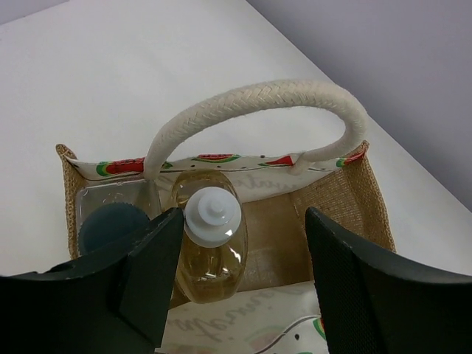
Prompt: I need to line up with the white-capped amber bottle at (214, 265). How far sideways in centimeters? Leave out the unit. Use signs: + is right.
Response: -1.6

Prompt: Quick one: depth of the white-capped amber bottle in centimeters? Leave out the unit.
Response: 17.0

